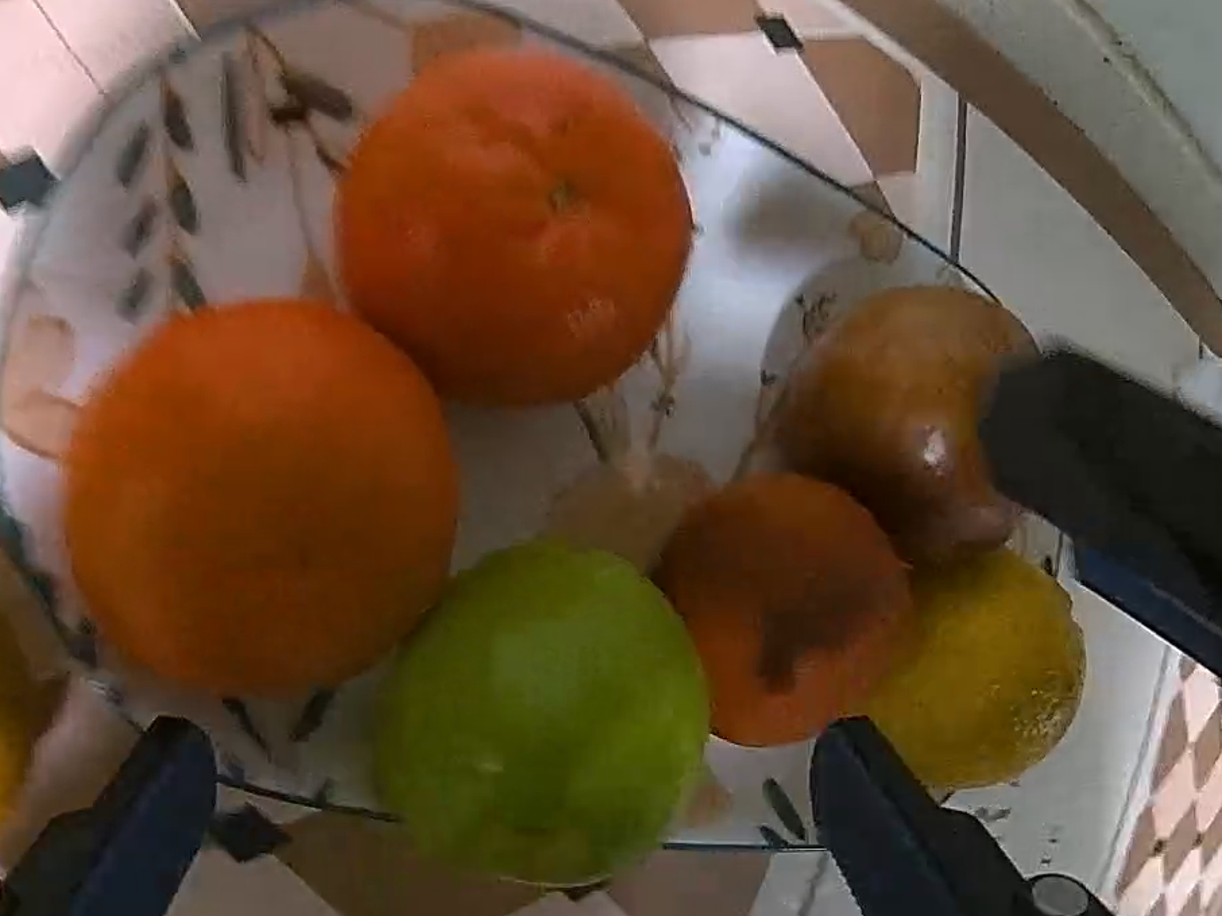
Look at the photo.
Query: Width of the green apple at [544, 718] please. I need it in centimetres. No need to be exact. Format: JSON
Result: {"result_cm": 5}
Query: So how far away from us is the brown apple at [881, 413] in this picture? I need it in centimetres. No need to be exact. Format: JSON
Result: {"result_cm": 15}
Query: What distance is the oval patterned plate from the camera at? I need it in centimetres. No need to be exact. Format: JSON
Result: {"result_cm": 14}
